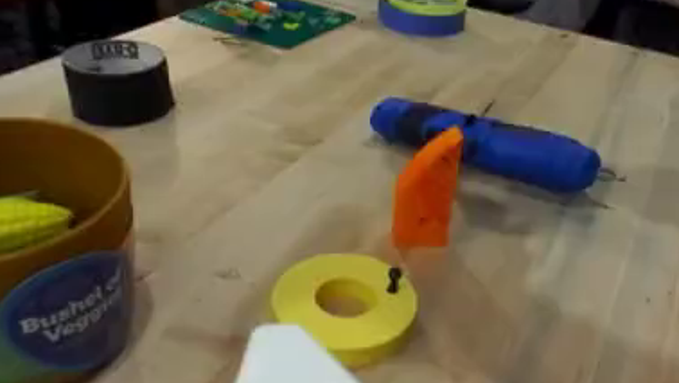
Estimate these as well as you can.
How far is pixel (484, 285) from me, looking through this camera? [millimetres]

Approximately 438 millimetres.

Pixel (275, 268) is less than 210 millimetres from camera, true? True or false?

False

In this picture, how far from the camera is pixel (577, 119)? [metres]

The camera is 0.677 metres from pixel (577, 119).

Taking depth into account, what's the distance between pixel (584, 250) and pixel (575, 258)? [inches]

Around 0.5 inches, point to point.

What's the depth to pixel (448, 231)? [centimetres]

47.1 centimetres from the camera.

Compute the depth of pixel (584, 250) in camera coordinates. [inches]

Approximately 18.7 inches.

